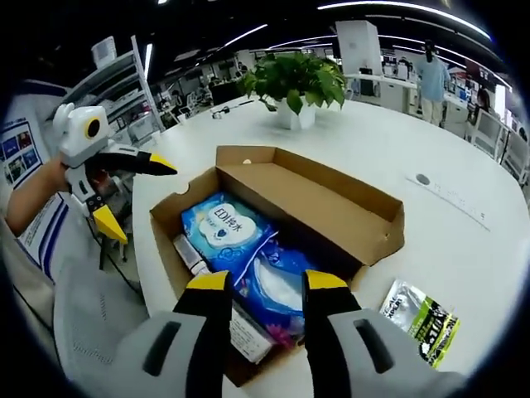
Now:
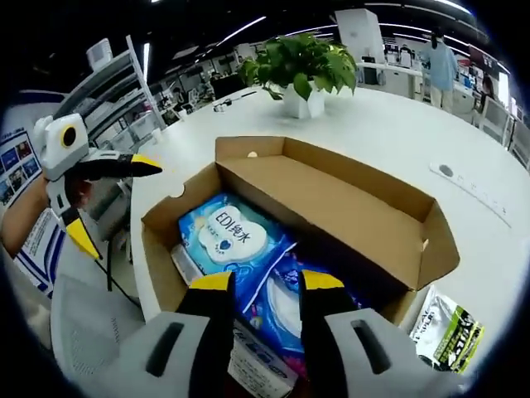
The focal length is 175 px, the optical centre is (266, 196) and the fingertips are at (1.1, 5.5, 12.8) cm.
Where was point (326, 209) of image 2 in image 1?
[303, 206]
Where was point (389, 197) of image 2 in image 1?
[360, 200]
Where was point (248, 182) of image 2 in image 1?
[243, 183]
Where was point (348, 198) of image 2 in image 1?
[323, 199]
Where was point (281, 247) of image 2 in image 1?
[266, 234]
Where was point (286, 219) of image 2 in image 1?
[272, 214]
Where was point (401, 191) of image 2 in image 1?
[370, 195]
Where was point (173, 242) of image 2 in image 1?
[175, 232]
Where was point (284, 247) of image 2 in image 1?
[268, 234]
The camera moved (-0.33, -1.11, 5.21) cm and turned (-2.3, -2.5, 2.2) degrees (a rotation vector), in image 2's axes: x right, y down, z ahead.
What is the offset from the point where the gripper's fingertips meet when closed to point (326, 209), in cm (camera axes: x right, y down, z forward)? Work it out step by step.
Match in image 1: (303, 206)
Lens distortion: too large to triangulate
Depth ≈ 16.4 cm
Right of the camera ≈ 5.9 cm
Down from the camera ≈ 1.3 cm
Offset = (right, down, depth) - fingertips = (5.9, 1.3, 16.4) - (1.1, 5.5, 12.8) = (4.8, -4.2, 3.6) cm
Is that point where the fingertips would close? no
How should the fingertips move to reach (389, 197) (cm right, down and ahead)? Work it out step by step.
Match in image 1: (360, 200)
Lens distortion: too large to triangulate
Depth ≈ 20.5 cm
Right of the camera ≈ 17.7 cm
Down from the camera ≈ 0.2 cm
Offset = (right, down, depth) - fingertips = (17.7, 0.2, 20.5) - (1.1, 5.5, 12.8) = (16.6, -5.3, 7.7) cm
Is that point where the fingertips would close? no
